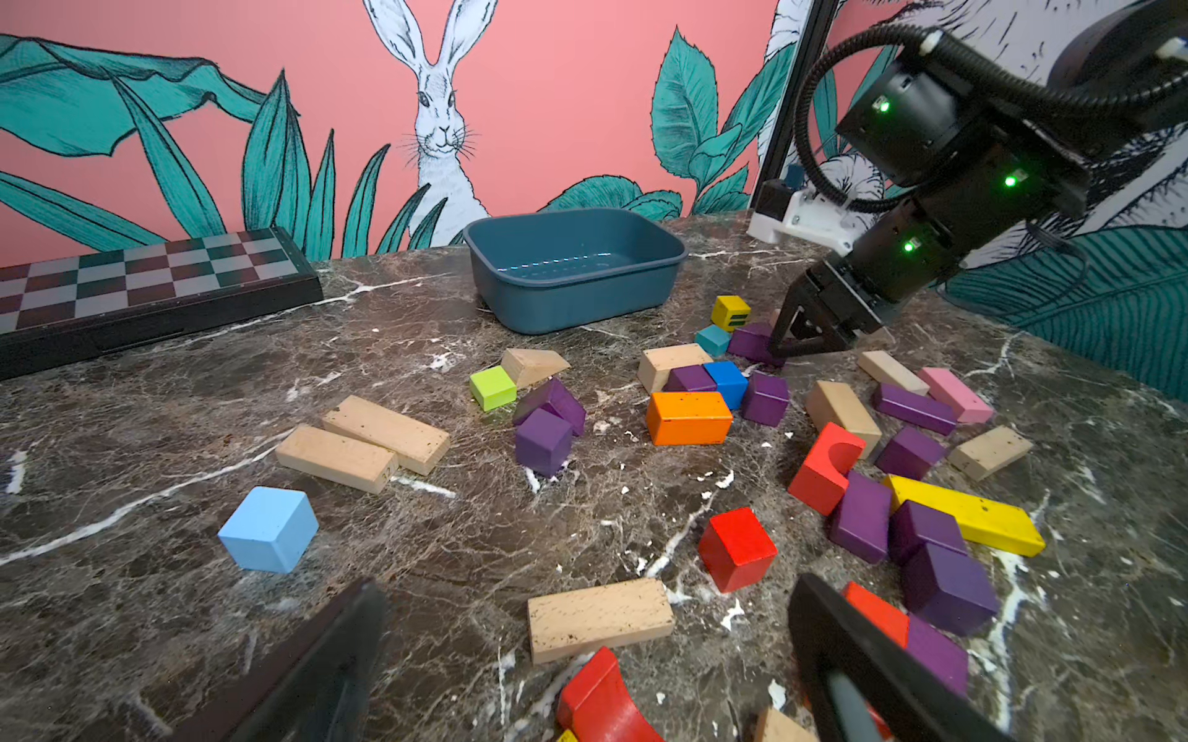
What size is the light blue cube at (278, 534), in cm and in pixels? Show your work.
Actual size ~ 4.1 cm
Opposite edges: (240, 504), (302, 553)
Size in pixels = sqrt((302 - 240)**2 + (553 - 504)**2) = 79 px
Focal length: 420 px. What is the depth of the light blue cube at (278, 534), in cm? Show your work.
Depth = focal length * actual size / size in pixels = 420 * 4.1 / 79 = 21.8 cm
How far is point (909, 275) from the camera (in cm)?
30.0
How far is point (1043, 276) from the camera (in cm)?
57.3
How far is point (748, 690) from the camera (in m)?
0.21
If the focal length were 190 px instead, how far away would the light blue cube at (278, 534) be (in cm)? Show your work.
Depth = focal length * actual size / size in pixels = 190 * 4.1 / 79 = 9.9 cm
